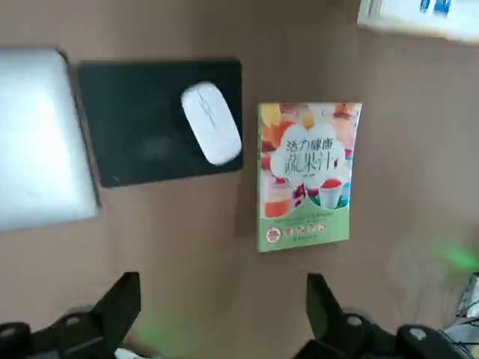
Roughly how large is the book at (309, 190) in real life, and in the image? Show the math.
Physical span: about 24.1 cm
Endpoints: (309, 103), (309, 244)
Span in the image = 244 - 103 = 141 px
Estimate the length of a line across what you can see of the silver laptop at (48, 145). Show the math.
Physical span: about 21.8 cm
Endpoints: (48, 49), (48, 224)
Span in the image = 224 - 49 = 175 px
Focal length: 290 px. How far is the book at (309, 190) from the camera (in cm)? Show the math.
Depth = focal length * physical span / span in the image = 290 * 24.1 / 141 = 49.6 cm
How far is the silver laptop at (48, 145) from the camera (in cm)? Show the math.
Depth = focal length * physical span / span in the image = 290 * 21.8 / 175 = 36.1 cm
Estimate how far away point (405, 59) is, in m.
0.479
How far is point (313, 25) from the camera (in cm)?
41.1
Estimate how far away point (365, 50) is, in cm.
45.0
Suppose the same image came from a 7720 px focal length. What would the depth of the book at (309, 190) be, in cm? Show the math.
Depth = focal length * physical span / span in the image = 7720 * 24.1 / 141 = 1319.5 cm
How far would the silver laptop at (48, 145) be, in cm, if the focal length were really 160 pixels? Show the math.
Depth = focal length * physical span / span in the image = 160 * 21.8 / 175 = 19.9 cm
